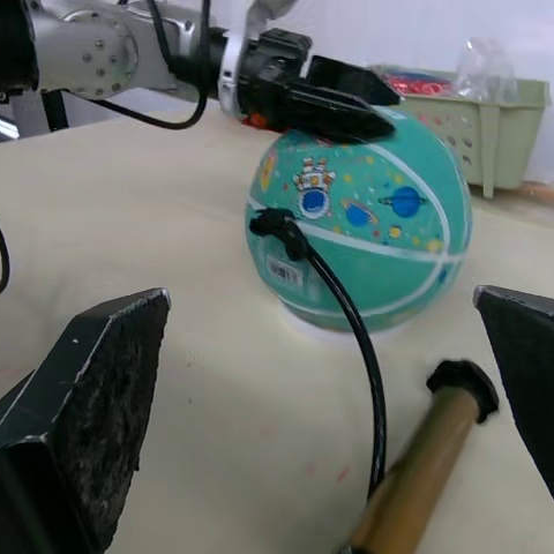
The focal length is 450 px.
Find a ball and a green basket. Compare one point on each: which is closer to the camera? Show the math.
Ball: at (382, 207), depth ≈ 27.8 cm
Green basket: at (492, 135), depth ≈ 52.6 cm
Compare the depths: 27.8 < 52.6
Answer: ball
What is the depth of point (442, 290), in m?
0.316
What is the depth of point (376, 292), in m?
0.295
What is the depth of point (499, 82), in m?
0.605
